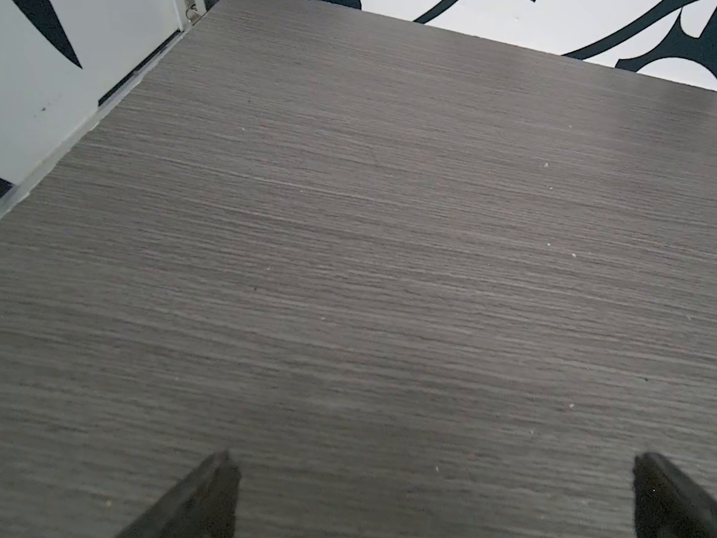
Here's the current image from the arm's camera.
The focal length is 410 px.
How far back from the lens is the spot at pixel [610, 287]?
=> 0.207 meters
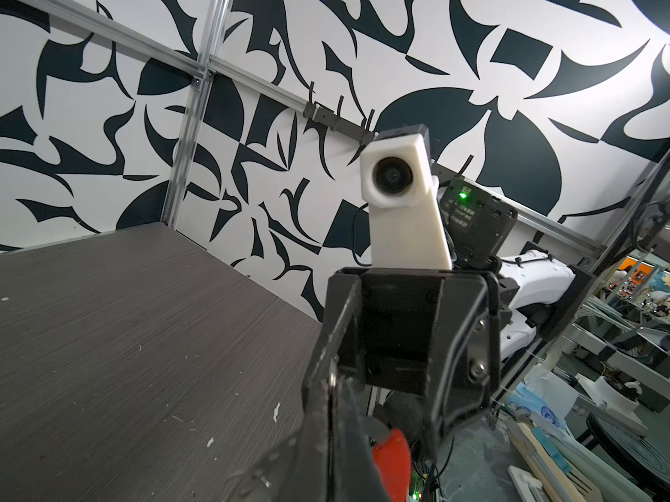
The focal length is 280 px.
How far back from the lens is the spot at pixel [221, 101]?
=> 0.751 meters
